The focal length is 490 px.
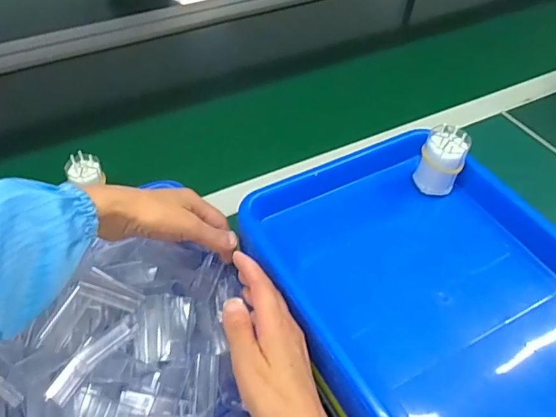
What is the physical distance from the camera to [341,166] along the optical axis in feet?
1.66

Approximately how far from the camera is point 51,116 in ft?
5.02

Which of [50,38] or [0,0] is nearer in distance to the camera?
[50,38]

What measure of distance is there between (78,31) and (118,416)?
732 millimetres

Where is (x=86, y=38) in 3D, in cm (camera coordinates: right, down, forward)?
(-35.3, -31.3, 88.3)

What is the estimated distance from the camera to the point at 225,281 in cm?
45.4

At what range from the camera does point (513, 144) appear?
773 millimetres

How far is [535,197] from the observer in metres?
0.76

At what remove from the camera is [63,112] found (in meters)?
1.53

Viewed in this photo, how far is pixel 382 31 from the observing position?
187.3 centimetres

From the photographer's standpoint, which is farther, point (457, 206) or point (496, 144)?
point (496, 144)

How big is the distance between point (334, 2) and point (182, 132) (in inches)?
47.46

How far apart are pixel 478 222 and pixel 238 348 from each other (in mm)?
286

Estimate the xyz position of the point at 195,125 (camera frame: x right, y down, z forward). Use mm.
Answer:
(-131, -132, 772)

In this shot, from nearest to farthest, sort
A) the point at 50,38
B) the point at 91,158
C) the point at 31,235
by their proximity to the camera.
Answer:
the point at 31,235 → the point at 91,158 → the point at 50,38

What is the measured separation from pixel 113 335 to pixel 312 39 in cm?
159.0

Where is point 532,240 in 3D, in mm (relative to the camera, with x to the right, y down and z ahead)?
(241, 31, 485)

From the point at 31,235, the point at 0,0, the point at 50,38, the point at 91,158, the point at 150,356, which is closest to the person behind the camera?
the point at 31,235

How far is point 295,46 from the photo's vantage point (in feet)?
5.87

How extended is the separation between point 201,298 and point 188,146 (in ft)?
1.26

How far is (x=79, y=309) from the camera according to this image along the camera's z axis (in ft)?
1.30

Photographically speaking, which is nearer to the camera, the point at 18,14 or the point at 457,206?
the point at 457,206

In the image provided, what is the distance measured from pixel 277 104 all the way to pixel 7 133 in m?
1.08
